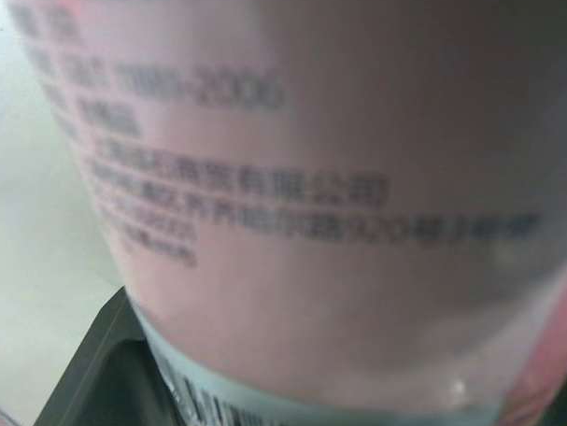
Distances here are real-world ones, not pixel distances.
<question>Can you estimate how far the spot at (489, 24) is from the spot at (223, 269)?</question>
<answer>5.1 centimetres.</answer>
<question>Estimate how far from the lens the spot at (322, 390) is.</question>
<answer>6.0 centimetres.</answer>
<question>What's the distance from my viewpoint to the spot at (223, 269)?</question>
<answer>6.0 centimetres.</answer>
<question>Depth of the spot at (71, 49) from the viewer?</question>
<answer>5.1 centimetres.</answer>
<question>What's the range from the camera to the spot at (489, 24)?</question>
<answer>4.4 centimetres.</answer>
<question>Report the depth value at the spot at (245, 381).</question>
<answer>6.3 centimetres.</answer>
<question>please estimate depth for the spot at (255, 404)</question>
<answer>6.3 centimetres.</answer>
